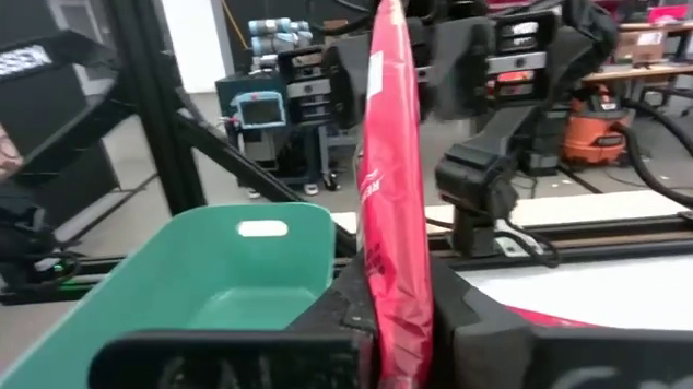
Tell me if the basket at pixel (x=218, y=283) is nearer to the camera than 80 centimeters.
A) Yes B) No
A

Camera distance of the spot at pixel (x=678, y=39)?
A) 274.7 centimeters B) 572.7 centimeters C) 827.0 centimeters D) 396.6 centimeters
A

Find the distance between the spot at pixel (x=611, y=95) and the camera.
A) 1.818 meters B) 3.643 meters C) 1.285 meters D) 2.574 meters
D

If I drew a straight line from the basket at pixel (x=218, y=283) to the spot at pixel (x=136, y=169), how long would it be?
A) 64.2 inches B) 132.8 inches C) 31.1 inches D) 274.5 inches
B

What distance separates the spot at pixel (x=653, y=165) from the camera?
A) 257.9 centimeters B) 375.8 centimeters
A

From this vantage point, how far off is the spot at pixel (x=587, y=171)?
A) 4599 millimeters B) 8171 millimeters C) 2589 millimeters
C

